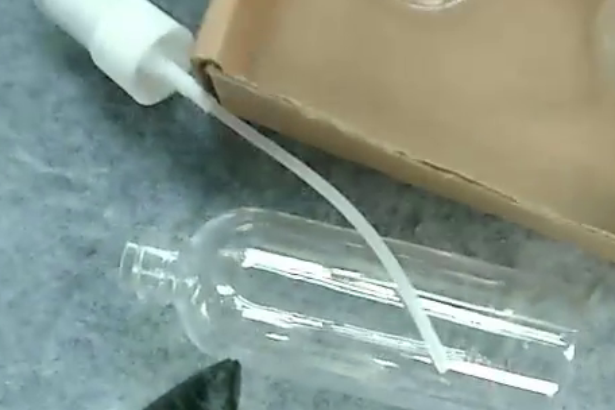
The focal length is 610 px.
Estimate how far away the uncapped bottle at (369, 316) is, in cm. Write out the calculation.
Real size ≈ 13.5 cm
Opposite edges: (122, 256), (570, 365)
Size in pixels = √((570 - 122)² + (365 - 256)²) = 461 px
Distance = focal length · real size / size in pixels = 610 · 13.5 / 461 = 17.9 cm
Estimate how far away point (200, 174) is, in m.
0.176
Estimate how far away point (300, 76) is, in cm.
17.5
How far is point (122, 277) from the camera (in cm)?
17.7
